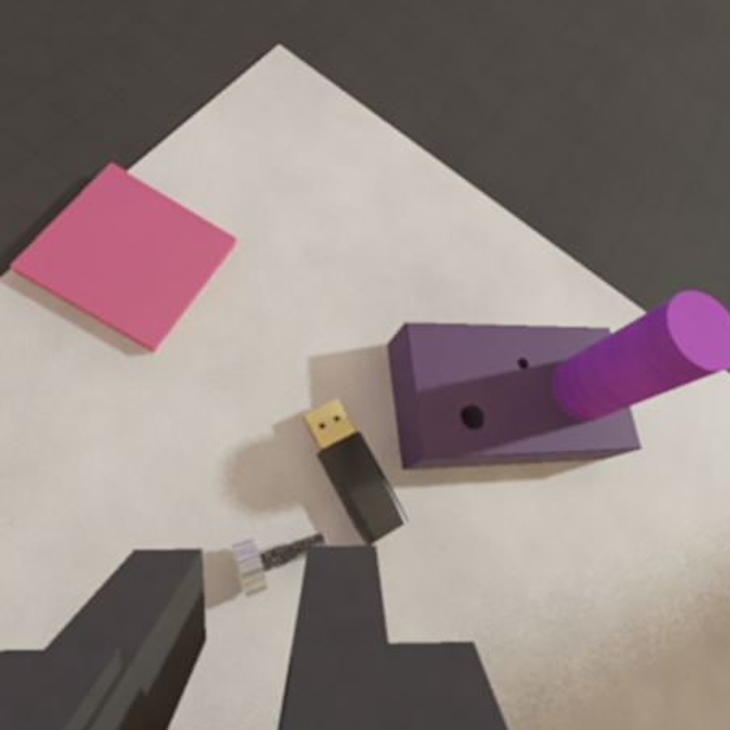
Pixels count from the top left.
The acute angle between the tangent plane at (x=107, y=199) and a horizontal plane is 0°.
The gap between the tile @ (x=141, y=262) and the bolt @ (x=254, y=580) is 6.2 cm.
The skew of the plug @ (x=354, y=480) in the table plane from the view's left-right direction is 59°.
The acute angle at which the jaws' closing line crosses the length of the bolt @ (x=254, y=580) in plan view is 18°.
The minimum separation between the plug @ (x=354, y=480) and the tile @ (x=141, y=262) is 4.9 cm.
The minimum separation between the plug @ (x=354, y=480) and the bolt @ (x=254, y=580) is 1.0 cm.
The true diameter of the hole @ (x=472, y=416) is 0.8 cm.
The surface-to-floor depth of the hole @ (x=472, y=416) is 1.1 cm.
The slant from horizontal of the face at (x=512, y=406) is 0°.
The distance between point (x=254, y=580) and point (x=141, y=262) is 10.1 cm.
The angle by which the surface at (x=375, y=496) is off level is 0°.
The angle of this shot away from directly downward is 27°.
